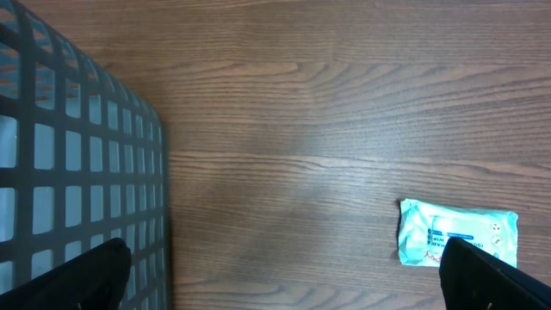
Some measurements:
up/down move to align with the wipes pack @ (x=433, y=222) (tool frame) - down: 13 centimetres
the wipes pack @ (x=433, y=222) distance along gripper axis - 18 centimetres
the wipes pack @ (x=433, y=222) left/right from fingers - right: 18 centimetres
